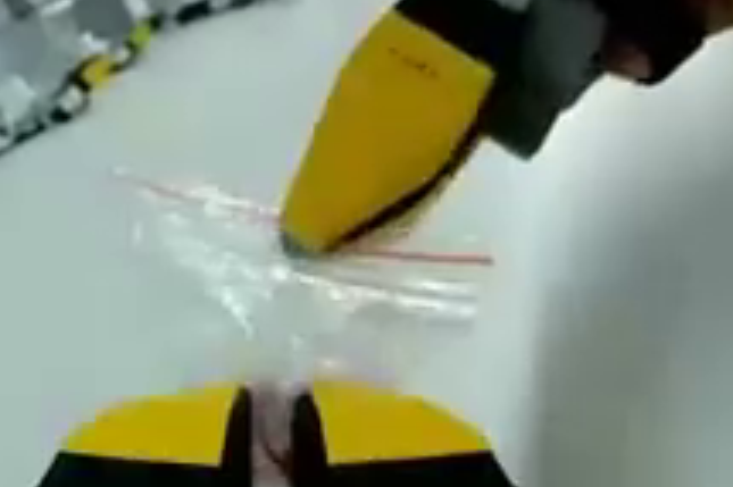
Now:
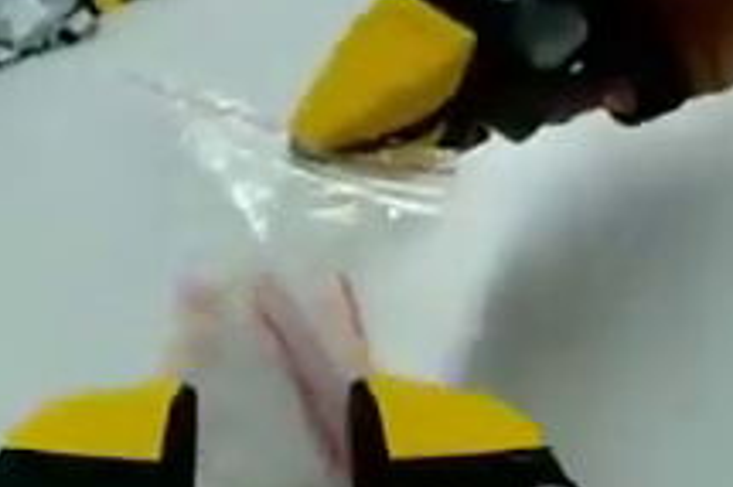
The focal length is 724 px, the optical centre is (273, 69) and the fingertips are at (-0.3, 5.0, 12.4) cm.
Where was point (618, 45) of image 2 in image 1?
[627, 13]
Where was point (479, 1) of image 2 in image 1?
[489, 15]
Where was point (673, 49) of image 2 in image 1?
out of view
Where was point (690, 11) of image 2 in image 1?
out of view
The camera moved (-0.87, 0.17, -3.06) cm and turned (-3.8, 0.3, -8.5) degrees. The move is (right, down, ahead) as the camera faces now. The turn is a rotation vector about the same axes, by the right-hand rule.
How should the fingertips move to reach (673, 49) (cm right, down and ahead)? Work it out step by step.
Match in image 1: out of view, so can't triangulate
Depth by eye ≈ 21.7 cm
Right of the camera ≈ 13.5 cm
Down from the camera ≈ -0.7 cm
From the fingertips = (right, down, depth) - fingertips = (13.5, -0.7, 21.7) - (-0.3, 5.0, 12.4) = (13.8, -5.7, 9.3) cm
Between the fingers? no
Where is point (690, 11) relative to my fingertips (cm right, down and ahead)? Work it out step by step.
Match in image 1: out of view, so can't triangulate
Depth by eye ≈ 21.3 cm
Right of the camera ≈ 14.0 cm
Down from the camera ≈ -1.9 cm
From the fingertips = (right, down, depth) - fingertips = (14.0, -1.9, 21.3) - (-0.3, 5.0, 12.4) = (14.3, -6.9, 8.9) cm
Between the fingers? no
